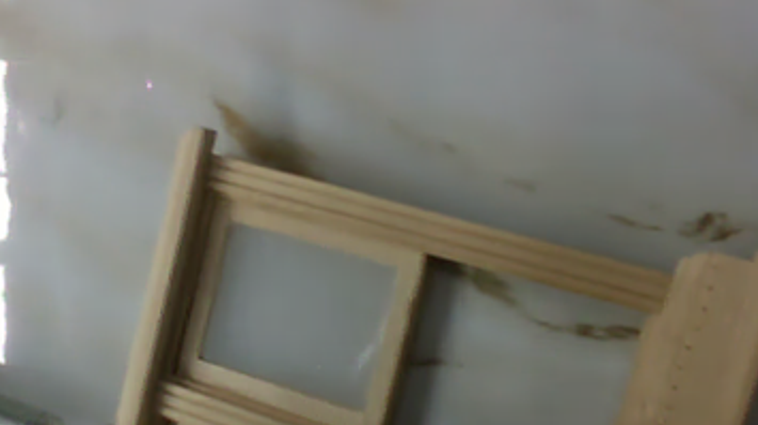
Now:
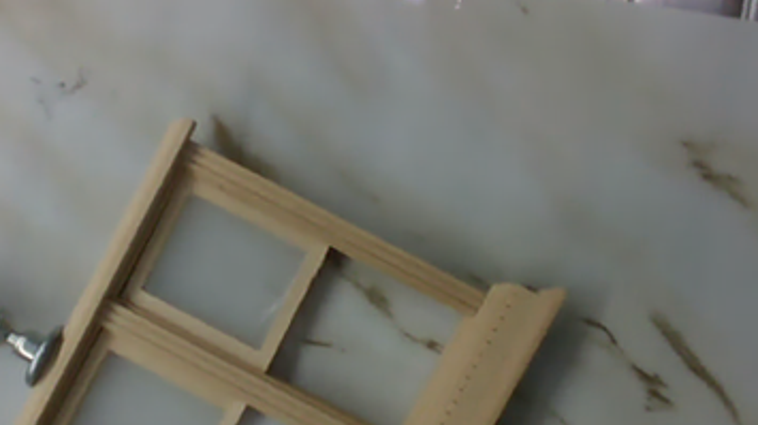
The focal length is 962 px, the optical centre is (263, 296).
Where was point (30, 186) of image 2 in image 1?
[43, 252]
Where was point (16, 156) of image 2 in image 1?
[20, 222]
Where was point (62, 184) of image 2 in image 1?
[76, 240]
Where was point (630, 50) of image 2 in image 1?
out of view
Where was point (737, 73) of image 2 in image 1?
out of view
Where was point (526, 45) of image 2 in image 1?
out of view
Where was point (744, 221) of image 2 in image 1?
out of view
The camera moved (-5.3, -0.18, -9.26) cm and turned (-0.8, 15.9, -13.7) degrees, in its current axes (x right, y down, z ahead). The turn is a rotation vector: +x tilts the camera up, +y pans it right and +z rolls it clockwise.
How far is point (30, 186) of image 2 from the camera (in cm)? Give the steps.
In image 1: (43, 252)
Lens distortion: small
With the camera's turn undone = (43, 252) rotated by (0.8, -15.9, 13.7) degrees = (-242, 142)
Parallax in x = -242 − 30 = -272 px
Pixels from centre = -242 − 263 = -505 px
Depth = (focal length × move right − pixels from centre × move ahead) / parallax = (962 × (-5.3) − (-505) × (-9.26)) / (-272) = (-5098.6 − 4676.3) / (-272) = -9774.9 / (-272) = 35.9 cm
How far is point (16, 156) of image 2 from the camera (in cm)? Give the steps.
In image 1: (20, 222)
Lens distortion: small
With the camera's turn undone = (20, 222) rotated by (0.8, -15.9, 13.7) degrees = (-261, 103)
Parallax in x = -261 − 16 = -277 px
Pixels from centre = -261 − 263 = -524 px
Depth = (focal length × move right − pixels from centre × move ahead) / parallax = (962 × (-5.3) − (-524) × (-9.26)) / (-277) = (-5098.6 − 4852.24) / (-277) = -9950.84 / (-277) = 35.9 cm
